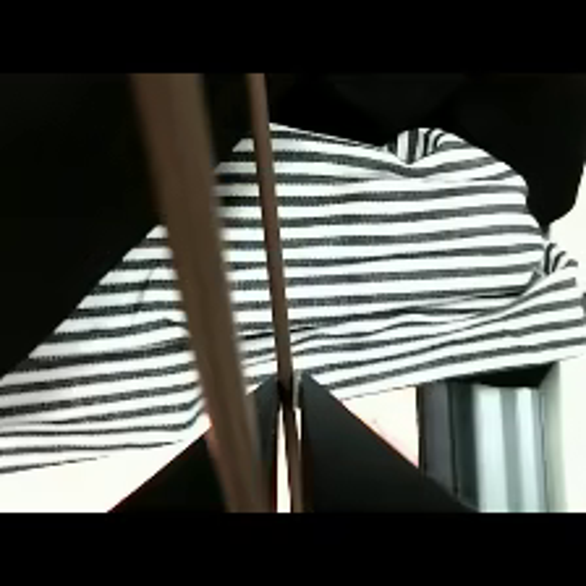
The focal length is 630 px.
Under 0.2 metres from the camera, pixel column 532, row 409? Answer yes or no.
no
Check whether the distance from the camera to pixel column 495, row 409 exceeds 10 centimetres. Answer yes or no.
yes
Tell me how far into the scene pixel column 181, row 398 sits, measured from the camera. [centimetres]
23.7 centimetres
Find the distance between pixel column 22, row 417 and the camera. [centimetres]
22.9 centimetres
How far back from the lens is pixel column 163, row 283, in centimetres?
23.3 centimetres
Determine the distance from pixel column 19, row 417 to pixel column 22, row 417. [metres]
0.001 metres
